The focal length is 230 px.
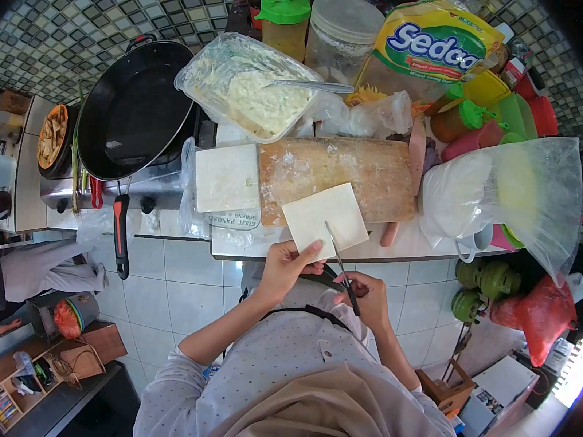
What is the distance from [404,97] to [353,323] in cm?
40.5

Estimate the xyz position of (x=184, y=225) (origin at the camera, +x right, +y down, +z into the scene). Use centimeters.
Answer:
(-21.3, 1.3, 41.2)

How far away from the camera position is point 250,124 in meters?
0.259

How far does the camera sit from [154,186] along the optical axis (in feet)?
1.482

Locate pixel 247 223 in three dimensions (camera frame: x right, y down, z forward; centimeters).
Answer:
(-7.5, 0.8, 38.0)

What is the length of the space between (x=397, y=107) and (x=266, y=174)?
0.708 ft

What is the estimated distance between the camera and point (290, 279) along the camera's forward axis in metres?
0.304

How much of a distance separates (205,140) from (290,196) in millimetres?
263

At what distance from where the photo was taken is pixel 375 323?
0.304 meters

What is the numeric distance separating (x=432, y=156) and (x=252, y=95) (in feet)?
1.086

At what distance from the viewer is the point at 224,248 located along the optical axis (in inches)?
15.01

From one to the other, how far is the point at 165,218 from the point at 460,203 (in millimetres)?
690

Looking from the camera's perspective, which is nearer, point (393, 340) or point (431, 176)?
point (393, 340)

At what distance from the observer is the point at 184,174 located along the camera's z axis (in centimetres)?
38.8

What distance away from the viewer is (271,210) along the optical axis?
326 mm

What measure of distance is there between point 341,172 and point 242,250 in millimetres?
211

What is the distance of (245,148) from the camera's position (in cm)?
33.7

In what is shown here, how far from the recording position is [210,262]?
1287 mm

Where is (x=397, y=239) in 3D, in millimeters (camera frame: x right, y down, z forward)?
(203, 38, 392)

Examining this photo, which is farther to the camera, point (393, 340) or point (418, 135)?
point (418, 135)
